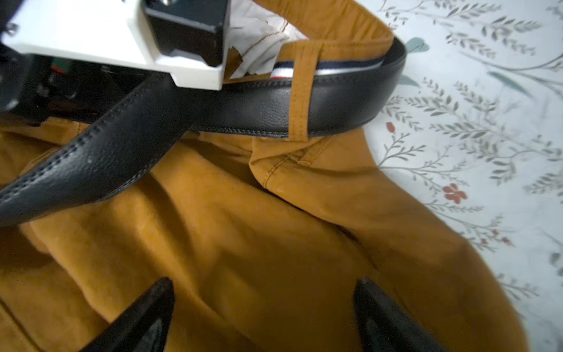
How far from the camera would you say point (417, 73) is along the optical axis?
20.1 cm

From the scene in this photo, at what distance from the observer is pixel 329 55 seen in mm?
102

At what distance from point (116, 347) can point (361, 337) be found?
9.1 centimetres

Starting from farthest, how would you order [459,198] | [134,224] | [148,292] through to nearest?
1. [459,198]
2. [134,224]
3. [148,292]

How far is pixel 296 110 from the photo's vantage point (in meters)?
0.108

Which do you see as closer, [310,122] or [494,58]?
[310,122]

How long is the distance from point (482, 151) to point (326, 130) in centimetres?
14.6

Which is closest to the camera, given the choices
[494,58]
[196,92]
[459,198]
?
[196,92]

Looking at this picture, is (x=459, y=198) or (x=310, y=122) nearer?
(x=310, y=122)

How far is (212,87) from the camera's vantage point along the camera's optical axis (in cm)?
8.9

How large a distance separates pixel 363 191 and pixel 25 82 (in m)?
0.174

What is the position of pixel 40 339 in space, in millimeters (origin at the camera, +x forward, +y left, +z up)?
(106, 126, -80)

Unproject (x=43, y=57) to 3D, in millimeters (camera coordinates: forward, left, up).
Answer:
(80, 99, 46)

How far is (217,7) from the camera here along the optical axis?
2.67 inches

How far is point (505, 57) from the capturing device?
20.1cm

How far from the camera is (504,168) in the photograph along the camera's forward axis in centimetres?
17.2

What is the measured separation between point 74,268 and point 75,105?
0.085 metres

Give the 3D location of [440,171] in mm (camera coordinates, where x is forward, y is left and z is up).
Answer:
(174, -121, 3)

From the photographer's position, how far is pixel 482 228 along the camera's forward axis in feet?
0.526

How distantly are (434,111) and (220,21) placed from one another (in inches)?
7.57

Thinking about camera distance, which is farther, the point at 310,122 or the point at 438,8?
the point at 438,8

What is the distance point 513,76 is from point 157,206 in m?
0.304

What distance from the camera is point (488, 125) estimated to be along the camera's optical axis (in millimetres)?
183
